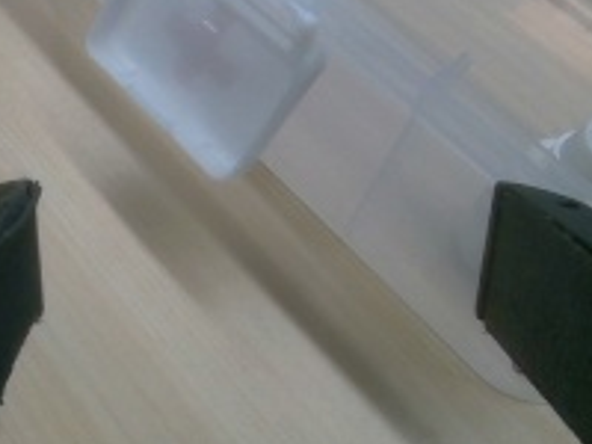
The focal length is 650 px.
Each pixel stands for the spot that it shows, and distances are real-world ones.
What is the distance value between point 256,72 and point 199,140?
2.8 cm

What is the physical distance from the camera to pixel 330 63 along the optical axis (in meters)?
0.168

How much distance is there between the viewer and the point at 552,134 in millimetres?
282

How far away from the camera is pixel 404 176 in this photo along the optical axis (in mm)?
185

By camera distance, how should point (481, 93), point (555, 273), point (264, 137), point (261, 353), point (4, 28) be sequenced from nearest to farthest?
point (555, 273) → point (264, 137) → point (261, 353) → point (4, 28) → point (481, 93)

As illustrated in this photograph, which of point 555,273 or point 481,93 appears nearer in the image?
point 555,273

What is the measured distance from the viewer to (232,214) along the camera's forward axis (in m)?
0.243

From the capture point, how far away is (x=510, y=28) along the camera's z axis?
303 millimetres

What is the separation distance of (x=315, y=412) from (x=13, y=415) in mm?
99

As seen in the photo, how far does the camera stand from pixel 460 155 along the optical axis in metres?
0.161

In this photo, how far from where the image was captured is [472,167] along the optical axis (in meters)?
0.161

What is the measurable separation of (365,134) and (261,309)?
3.08 inches

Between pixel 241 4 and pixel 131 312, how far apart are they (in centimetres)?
11.3

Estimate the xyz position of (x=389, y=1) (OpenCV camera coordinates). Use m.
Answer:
(0.042, -0.101, 0.297)

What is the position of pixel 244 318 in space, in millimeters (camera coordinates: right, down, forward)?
(-19, 33, 228)

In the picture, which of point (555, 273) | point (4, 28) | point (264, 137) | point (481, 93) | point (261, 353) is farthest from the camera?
point (481, 93)

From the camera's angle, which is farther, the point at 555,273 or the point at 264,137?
the point at 264,137

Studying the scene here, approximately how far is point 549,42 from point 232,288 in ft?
0.609

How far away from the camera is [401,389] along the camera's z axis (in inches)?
9.05

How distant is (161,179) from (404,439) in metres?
0.124

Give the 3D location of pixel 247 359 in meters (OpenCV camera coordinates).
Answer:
(-0.017, 0.047, 0.223)

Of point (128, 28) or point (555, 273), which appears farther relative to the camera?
point (128, 28)

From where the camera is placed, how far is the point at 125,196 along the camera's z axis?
237 millimetres
